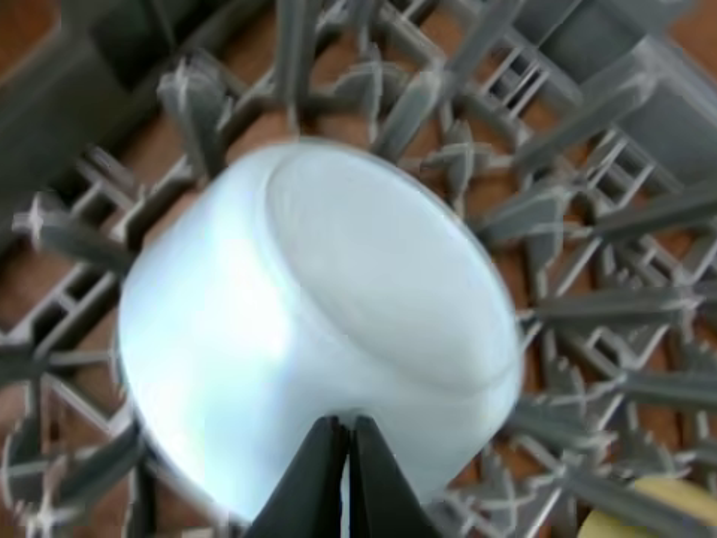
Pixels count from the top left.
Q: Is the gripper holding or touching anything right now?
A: The dark gripper tips overlap the near edge of the pale bowl or cup, but it's not clear whether they are touching it.
Q: How far away does the spot at pixel (589, 307) sit from the point where this was shot? A rough figure will do.
A: Around 8 inches
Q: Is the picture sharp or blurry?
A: quite blurry
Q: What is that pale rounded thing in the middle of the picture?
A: an upside-down bowl or cup
Q: I'd like to know the distance between the spot at pixel (366, 133) and the pale blue-green bowl seen at (317, 299). A rough figure will do.
A: Around 6 inches
Q: between the pale blue-green bowl seen at (317, 299) and the spot at pixel (626, 329) which is further from camera
A: The spot at pixel (626, 329)
